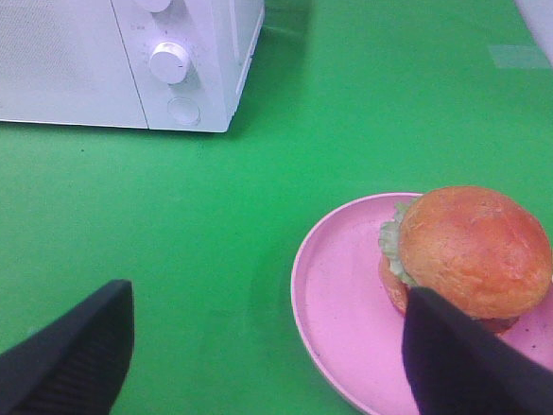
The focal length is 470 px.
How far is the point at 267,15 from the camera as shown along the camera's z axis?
2.366 feet

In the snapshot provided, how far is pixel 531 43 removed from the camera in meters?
0.64

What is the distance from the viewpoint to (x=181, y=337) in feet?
1.27

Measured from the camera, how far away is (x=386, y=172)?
19.43 inches

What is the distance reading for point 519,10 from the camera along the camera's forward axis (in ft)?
2.29

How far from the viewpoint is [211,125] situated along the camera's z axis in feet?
1.70

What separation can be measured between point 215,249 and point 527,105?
1.321 ft

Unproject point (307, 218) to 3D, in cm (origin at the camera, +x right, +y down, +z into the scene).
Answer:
(3.0, 1.1, 45.7)

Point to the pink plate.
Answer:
(344, 297)

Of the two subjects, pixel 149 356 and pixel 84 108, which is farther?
pixel 84 108

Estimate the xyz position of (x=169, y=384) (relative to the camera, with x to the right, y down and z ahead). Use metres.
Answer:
(-0.081, 0.133, 0.363)

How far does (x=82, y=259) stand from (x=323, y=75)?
1.210 ft

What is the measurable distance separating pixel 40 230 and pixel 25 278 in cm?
5.4

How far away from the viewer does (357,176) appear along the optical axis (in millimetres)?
492

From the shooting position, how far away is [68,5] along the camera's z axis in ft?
1.39

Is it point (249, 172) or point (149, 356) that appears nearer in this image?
point (149, 356)

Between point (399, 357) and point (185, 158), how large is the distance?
0.984ft

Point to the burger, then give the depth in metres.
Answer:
[472, 250], 0.304 metres
